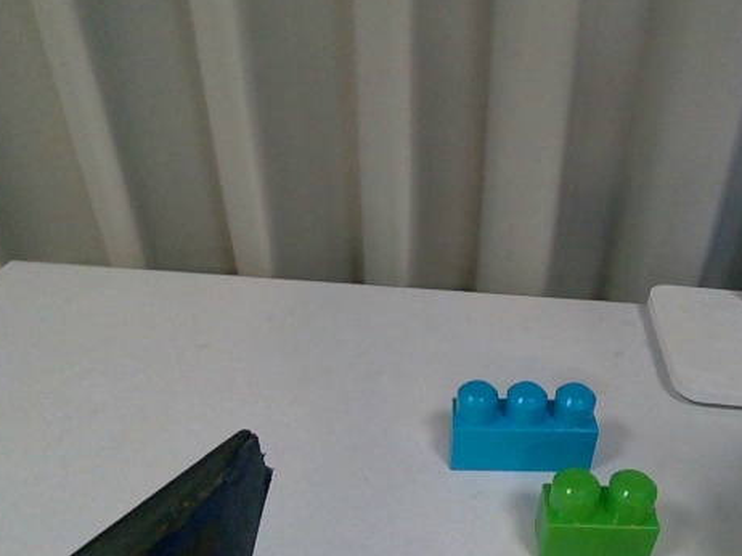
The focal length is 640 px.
Seen from the camera, to align the gripper with the green plastic brick at pixel <590, 526>, should I move the green plastic brick at pixel <590, 526> left or right?
=> Left
If the green plastic brick at pixel <590, 526> were moved to the opposite side of the gripper, would it then be to the left of the gripper from the camera's view?
=> Yes
